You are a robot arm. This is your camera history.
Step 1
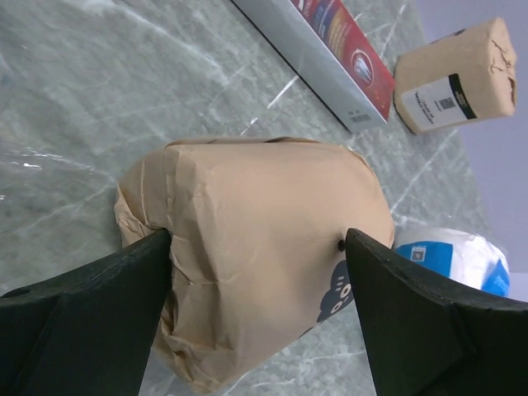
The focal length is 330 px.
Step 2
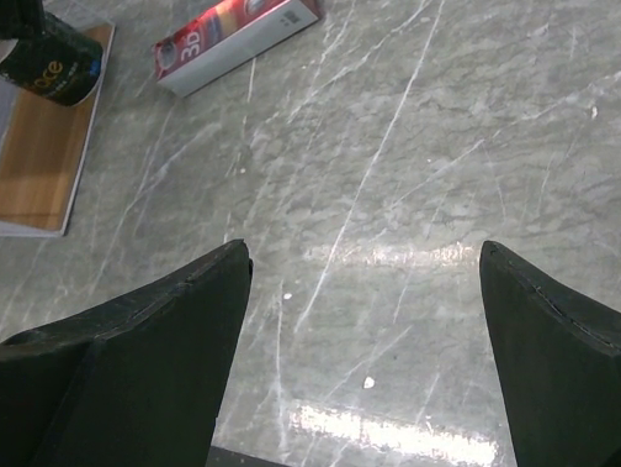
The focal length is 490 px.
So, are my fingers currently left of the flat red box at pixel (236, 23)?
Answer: no
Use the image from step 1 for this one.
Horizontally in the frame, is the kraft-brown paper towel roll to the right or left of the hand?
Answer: right
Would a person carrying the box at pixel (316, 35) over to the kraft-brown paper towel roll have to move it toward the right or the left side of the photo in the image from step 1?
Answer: right
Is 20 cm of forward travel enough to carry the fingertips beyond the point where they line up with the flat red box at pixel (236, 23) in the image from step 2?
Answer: no
